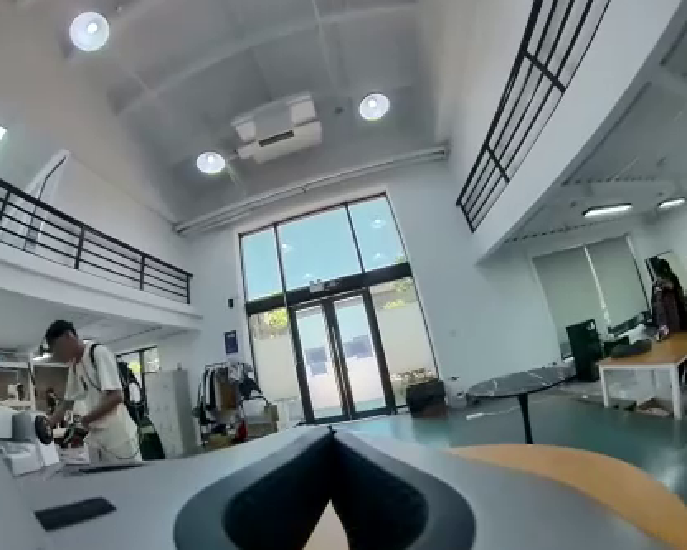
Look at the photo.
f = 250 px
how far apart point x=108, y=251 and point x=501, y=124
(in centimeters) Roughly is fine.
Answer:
Approximately 599 cm.
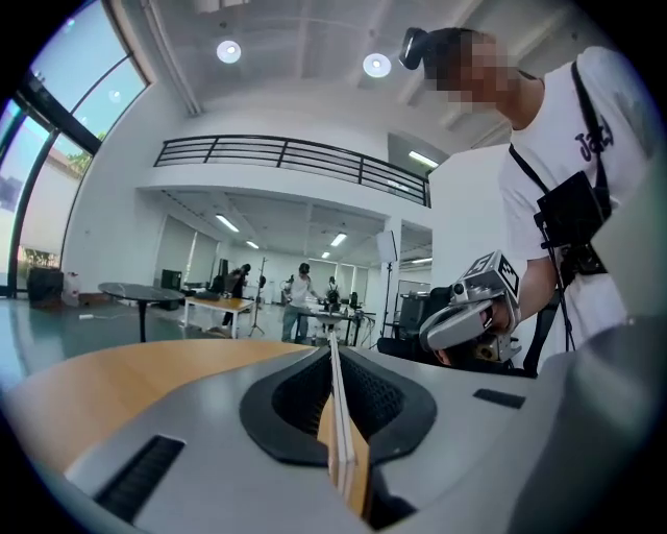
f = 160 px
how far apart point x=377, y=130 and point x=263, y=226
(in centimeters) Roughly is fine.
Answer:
Approximately 383 cm.
